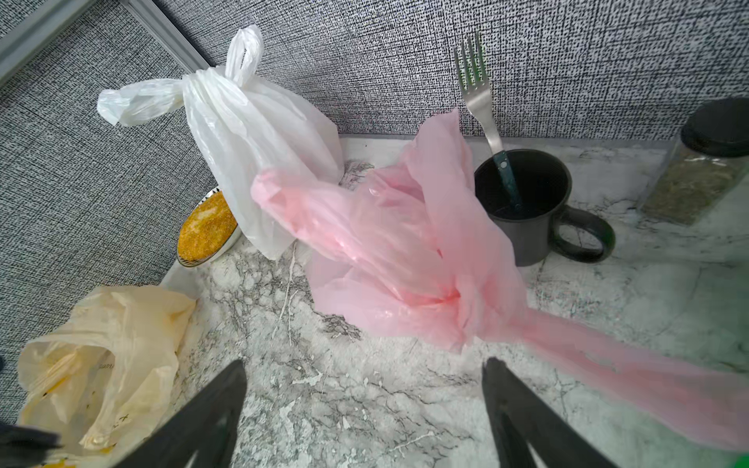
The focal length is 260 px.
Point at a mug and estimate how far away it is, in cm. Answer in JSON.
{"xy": [529, 225], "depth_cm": 23.2}
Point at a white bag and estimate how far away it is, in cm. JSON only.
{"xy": [256, 127], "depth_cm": 38.1}
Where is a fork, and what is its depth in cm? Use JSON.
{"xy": [474, 83], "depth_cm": 24.8}
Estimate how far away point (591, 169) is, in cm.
32.2
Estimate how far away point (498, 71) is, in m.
0.358
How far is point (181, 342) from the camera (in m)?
0.506
